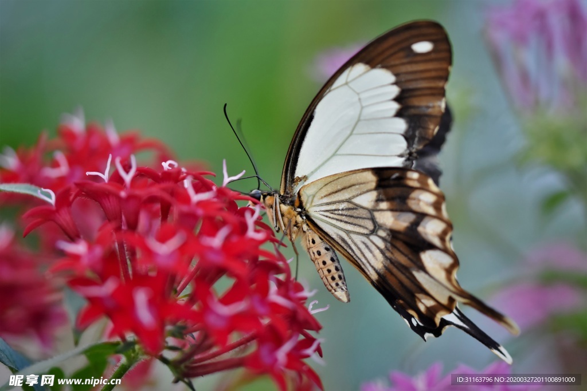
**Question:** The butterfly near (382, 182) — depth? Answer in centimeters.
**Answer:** about 21.4 centimeters

